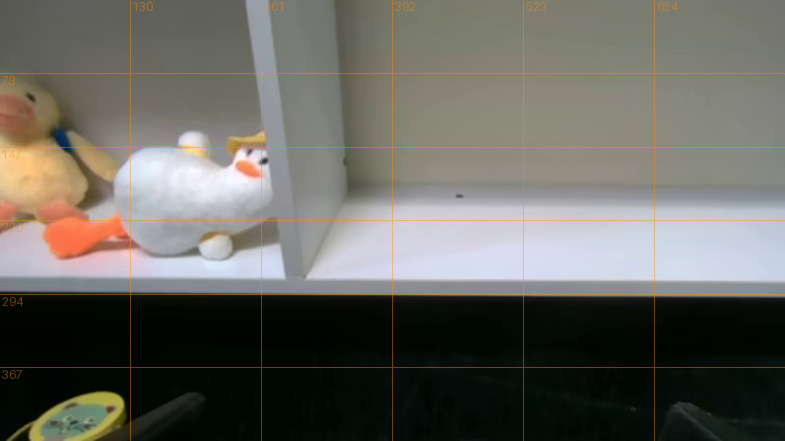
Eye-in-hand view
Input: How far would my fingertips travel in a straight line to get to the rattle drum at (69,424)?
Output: ~0.311 m
